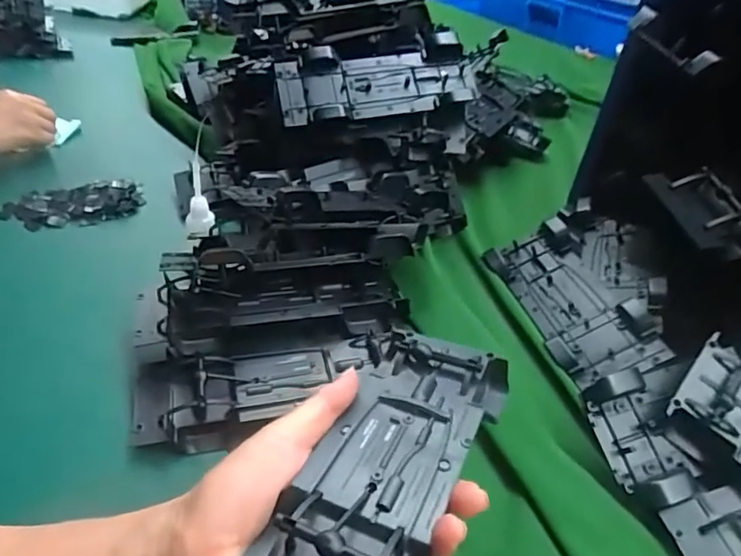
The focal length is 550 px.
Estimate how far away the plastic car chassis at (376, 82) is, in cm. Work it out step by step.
Endpoints: (276, 88), (471, 68)
Physical span: about 19.2 cm
Span in pixels = sqrt((471 - 276)^2 + (88 - 68)^2) = 196 px
Depth = focal length * physical span / span in pixels = 550 * 19.2 / 196 = 53.9 cm
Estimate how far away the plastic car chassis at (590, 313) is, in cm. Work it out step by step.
Endpoints: (548, 219), (645, 374)
Physical span: about 16.1 cm
Span in pixels = sqrt((645 - 548)^2 + (374 - 219)^2) = 183 px
Depth = focal length * physical span / span in pixels = 550 * 16.1 / 183 = 48.4 cm
